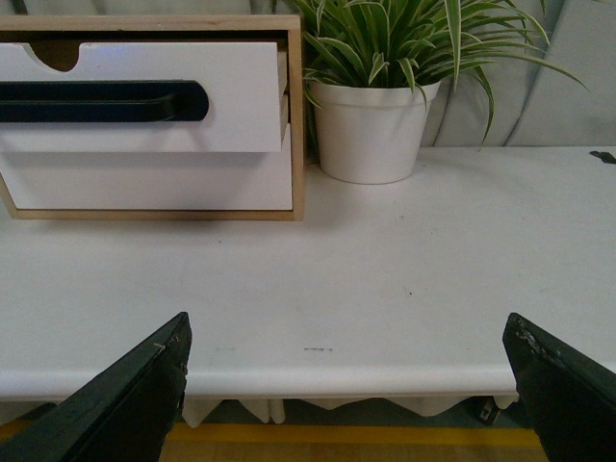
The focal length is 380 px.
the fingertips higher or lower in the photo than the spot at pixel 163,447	higher
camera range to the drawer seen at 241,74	28 cm
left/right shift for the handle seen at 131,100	left by 14 cm
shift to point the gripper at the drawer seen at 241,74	left by 6 cm, up by 3 cm
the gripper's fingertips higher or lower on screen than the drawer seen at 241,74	lower
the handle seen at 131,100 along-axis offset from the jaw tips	21 cm
